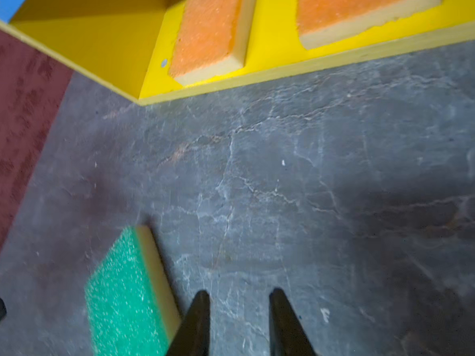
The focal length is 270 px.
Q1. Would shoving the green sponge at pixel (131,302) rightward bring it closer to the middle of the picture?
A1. yes

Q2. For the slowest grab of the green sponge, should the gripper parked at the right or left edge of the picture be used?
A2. right

